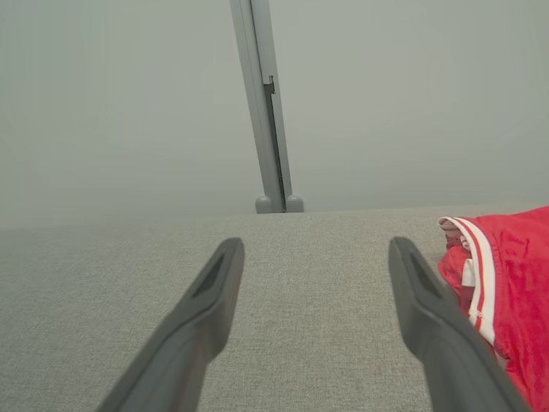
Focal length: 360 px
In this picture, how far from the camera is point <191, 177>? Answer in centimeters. Around 87.5 centimeters
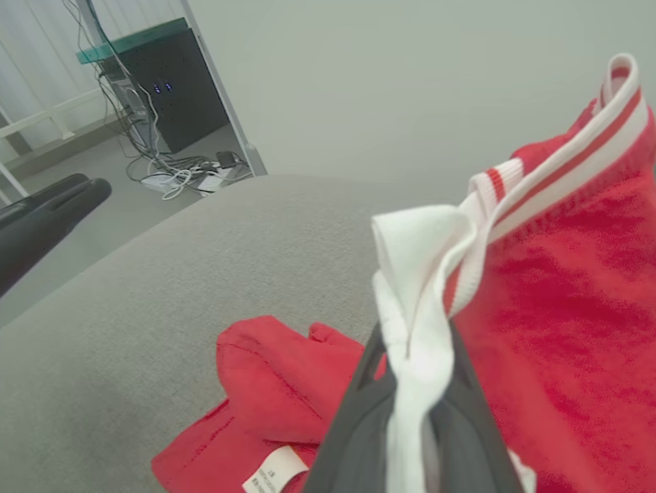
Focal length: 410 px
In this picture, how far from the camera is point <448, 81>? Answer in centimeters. Around 72.4 centimeters
